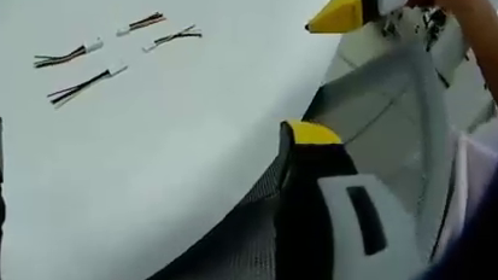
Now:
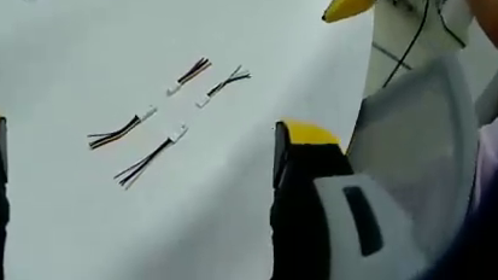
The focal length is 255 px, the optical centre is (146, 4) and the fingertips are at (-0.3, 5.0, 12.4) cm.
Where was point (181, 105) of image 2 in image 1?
[127, 46]
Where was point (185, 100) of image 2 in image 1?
[132, 43]
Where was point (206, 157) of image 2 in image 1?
[141, 94]
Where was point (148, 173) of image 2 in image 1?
[81, 97]
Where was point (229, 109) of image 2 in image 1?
[174, 58]
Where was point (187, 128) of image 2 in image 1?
[128, 66]
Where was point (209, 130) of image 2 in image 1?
[149, 72]
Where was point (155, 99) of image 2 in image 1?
[104, 35]
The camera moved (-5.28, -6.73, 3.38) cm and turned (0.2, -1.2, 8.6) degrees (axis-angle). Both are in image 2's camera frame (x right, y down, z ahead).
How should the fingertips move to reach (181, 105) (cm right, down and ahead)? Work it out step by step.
Match in image 1: (127, 46)
Lens distortion: too large to triangulate
Depth by eye ~ 29.9 cm
Right of the camera ~ 4.3 cm
Down from the camera ~ 12.7 cm
Offset = (right, down, depth) - fingertips = (4.3, 12.7, 29.9) - (-0.3, 5.0, 12.4) = (4.6, 7.7, 17.5) cm
Would the fingertips close on that exact spot? no
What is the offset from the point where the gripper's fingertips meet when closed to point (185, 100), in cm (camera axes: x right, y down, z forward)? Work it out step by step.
Match in image 1: (132, 43)
Lens distortion: too large to triangulate
Depth by eye ~ 30.5 cm
Right of the camera ~ 4.8 cm
Down from the camera ~ 12.2 cm
Offset = (right, down, depth) - fingertips = (4.8, 12.2, 30.5) - (-0.3, 5.0, 12.4) = (5.1, 7.2, 18.1) cm
Would the fingertips close on that exact spot? no
